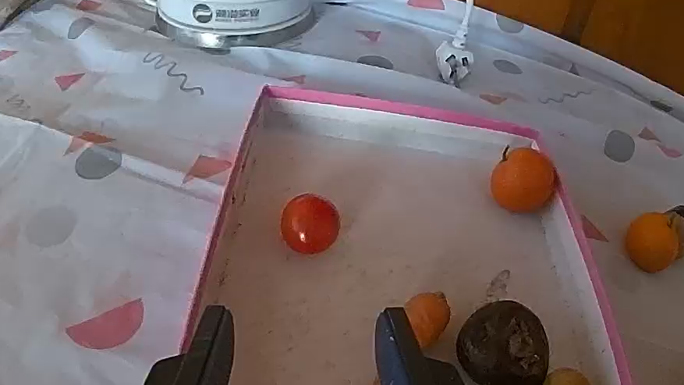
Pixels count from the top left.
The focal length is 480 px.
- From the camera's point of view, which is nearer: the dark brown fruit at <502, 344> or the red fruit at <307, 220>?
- The dark brown fruit.
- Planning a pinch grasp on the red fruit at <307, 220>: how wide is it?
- About 2.8 centimeters.
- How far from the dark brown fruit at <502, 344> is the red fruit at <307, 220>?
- About 10.5 centimeters.
